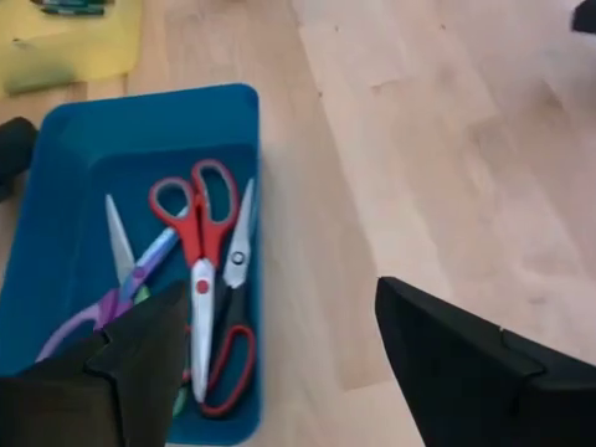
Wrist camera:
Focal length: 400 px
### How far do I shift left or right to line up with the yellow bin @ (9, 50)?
left 24.4 cm

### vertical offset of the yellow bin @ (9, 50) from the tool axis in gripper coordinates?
up 7.8 cm

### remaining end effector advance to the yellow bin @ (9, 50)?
33.5 cm

